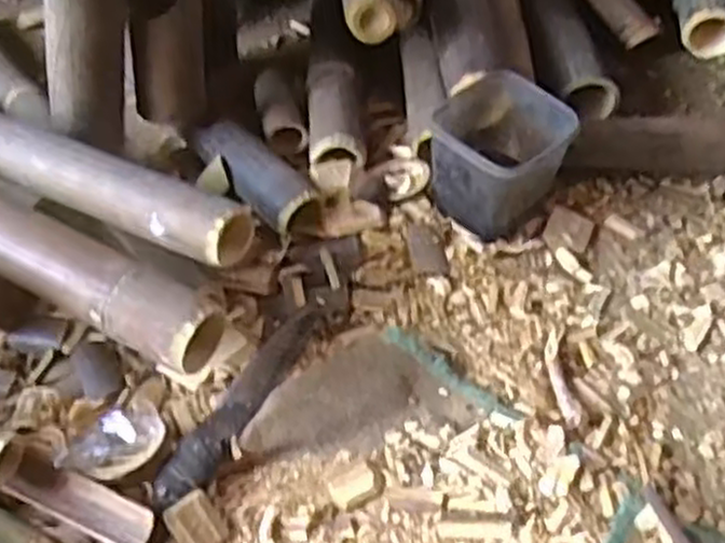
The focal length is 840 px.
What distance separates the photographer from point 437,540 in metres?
0.66

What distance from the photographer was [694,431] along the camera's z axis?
0.72 metres

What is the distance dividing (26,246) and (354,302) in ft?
0.98

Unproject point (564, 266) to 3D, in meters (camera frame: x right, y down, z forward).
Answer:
(0.199, -0.005, 0.831)

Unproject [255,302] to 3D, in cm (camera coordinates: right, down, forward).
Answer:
(-10.2, 2.9, 80.0)

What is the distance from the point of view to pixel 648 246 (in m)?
0.85

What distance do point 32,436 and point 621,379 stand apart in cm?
51.3

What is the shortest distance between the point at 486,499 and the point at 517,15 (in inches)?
22.25

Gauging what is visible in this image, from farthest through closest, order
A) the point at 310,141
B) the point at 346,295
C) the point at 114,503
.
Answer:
the point at 310,141, the point at 346,295, the point at 114,503

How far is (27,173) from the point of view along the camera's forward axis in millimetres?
759

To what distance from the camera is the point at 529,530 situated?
2.172 feet

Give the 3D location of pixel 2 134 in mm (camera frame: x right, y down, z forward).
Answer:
(-331, -127, 776)

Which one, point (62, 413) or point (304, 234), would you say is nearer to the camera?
point (62, 413)

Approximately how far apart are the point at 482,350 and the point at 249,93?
16.24 inches

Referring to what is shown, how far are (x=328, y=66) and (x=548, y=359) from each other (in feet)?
1.37

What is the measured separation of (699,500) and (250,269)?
44.4 cm

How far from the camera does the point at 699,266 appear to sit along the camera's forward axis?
2.713 feet

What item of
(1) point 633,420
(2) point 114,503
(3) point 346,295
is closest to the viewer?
(2) point 114,503

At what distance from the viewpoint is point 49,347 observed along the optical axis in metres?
0.79

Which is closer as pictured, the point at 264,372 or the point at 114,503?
the point at 114,503

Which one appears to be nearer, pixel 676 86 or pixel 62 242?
pixel 62 242

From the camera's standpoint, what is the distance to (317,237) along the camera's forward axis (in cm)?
84.3

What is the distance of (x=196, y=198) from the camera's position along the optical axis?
72.5 centimetres
